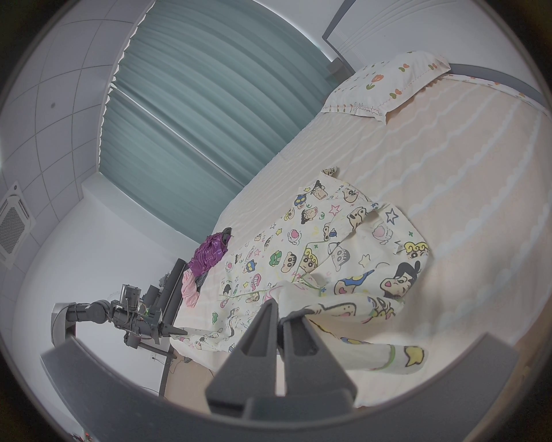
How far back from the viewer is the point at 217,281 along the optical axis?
62.9 centimetres

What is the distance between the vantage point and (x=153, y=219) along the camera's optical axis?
7.334ft

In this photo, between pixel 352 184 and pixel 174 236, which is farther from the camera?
pixel 174 236

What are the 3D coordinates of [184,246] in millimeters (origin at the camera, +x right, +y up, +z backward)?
(-1704, -467, -2485)

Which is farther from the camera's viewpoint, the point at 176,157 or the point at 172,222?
the point at 172,222

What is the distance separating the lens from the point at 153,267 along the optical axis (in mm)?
2049

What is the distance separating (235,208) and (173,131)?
126.6 cm

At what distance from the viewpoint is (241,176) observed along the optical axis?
5.745 ft

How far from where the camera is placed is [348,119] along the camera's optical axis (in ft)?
1.707

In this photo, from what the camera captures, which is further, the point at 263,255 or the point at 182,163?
the point at 182,163

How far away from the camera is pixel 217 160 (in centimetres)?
162.6

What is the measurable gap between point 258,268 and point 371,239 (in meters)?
0.317

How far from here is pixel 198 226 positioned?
2334 millimetres

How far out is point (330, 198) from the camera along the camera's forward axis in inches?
13.21

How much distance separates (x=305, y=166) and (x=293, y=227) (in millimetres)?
325

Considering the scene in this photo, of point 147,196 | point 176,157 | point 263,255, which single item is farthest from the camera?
point 147,196

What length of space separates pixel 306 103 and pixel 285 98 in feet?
0.726

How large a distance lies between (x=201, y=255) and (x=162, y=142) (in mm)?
1646

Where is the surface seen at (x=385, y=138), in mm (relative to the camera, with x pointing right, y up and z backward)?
(284, 213, -300)

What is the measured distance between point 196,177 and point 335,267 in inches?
79.22

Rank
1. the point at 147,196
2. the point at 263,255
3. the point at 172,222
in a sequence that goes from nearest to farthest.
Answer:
the point at 263,255 → the point at 147,196 → the point at 172,222

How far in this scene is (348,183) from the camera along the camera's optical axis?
324 millimetres

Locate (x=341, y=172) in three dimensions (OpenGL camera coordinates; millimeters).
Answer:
(181, 134, -377)
